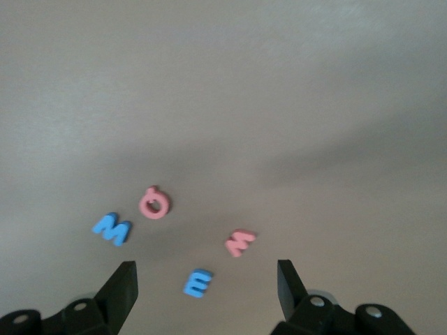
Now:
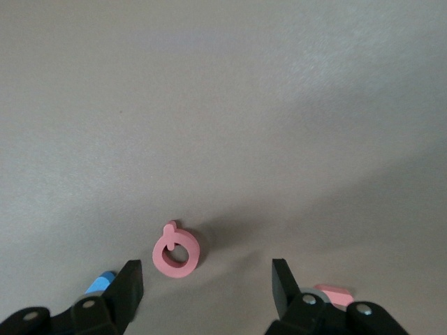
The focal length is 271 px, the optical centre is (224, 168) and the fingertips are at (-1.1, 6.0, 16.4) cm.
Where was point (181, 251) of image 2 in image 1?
[157, 203]
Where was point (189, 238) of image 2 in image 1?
[164, 197]
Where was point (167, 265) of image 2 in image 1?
[147, 211]
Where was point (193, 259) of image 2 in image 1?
[165, 209]
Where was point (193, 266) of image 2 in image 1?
[164, 213]
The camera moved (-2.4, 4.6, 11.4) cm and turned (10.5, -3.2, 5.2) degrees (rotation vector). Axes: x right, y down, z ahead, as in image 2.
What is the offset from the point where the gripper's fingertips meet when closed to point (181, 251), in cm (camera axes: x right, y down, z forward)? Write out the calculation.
Match in image 1: (157, 203)
Lens distortion: small
Corrected for the turn = (157, 203) rotated by (-10.5, 3.2, -5.2) degrees = (176, 260)
Disparity in y = 260 - 251 = 9 px, too small to triangulate
Estimated depth ≈ 19.2 cm
Right of the camera = (x - centre x) × depth / focal length = (181 - 224) × 19.2 / 271 = -3.0 cm
Down from the camera = (y - centre y) × depth / focal length = (251 - 168) × 19.2 / 271 = 5.9 cm
From the fingertips = (right, down, depth) - fingertips = (-3.0, 5.9, 19.2) - (-1.1, 6.0, 16.4) = (-1.9, -0.1, 2.8) cm
Would the fingertips close on that exact spot? no
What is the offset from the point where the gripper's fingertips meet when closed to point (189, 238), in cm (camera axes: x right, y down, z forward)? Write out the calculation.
Match in image 1: (164, 197)
Lens distortion: small
Corrected for the turn = (164, 197) rotated by (-10.5, 3.2, -5.2) degrees = (183, 253)
Disparity in y = 253 - 238 = 15 px
Pixels from centre = 253 - 168 = 85 px
Depth = (focal length × move down - pixels from centre × move ahead) / disparity = (271 × 4.6 - 85 × 11.4) / 15 = (1246.6 - 969) / 15 = 277.6 / 15 = 18.5 cm
Right of the camera = (x - centre x) × depth / focal length = (189 - 224) × 18.5 / 271 = -2.4 cm
Down from the camera = (y - centre y) × depth / focal length = (238 - 168) × 18.5 / 271 = 4.8 cm
From the fingertips = (right, down, depth) - fingertips = (-2.4, 4.8, 18.5) - (-1.1, 6.0, 16.4) = (-1.3, -1.2, 2.1) cm
Would the fingertips close on that exact spot? no
